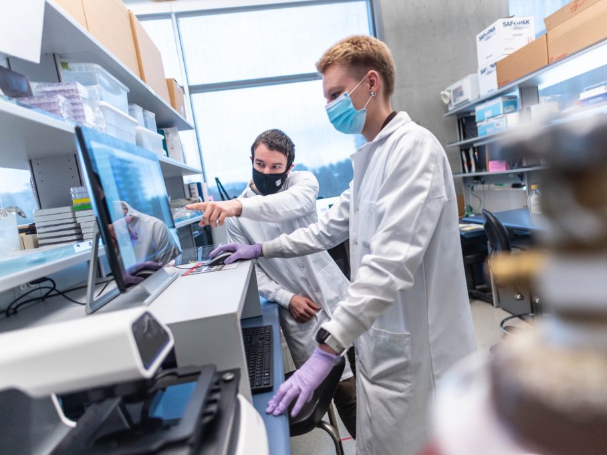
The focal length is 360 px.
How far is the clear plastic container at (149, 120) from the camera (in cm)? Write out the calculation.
Endpoints: (142, 109), (157, 132)
Physical size ≈ 15.3 cm
Apparent size = √((157 − 142)² + (132 − 109)²) = 27 px
Depth = focal length × physical size ÷ apparent size = 360 × 15.3 ÷ 27 = 204.0 cm
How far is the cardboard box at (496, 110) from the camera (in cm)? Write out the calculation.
Endpoints: (475, 113), (517, 101)
Physical size ≈ 37.9 cm
Apparent size = √((517 − 475)² + (113 − 101)²) = 44 px
Depth = focal length × physical size ÷ apparent size = 360 × 37.9 ÷ 44 = 310.1 cm
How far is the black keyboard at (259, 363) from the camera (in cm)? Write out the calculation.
Endpoints: (257, 326), (264, 392)
Physical size ≈ 19.6 cm
Apparent size = √((264 − 257)² + (392 − 326)²) = 66 px
Depth = focal length × physical size ÷ apparent size = 360 × 19.6 ÷ 66 = 106.9 cm
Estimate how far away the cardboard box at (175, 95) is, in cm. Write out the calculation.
Endpoints: (174, 79), (181, 116)
Physical size ≈ 26.8 cm
Apparent size = √((181 − 174)² + (116 − 79)²) = 38 px
Depth = focal length × physical size ÷ apparent size = 360 × 26.8 ÷ 38 = 253.9 cm
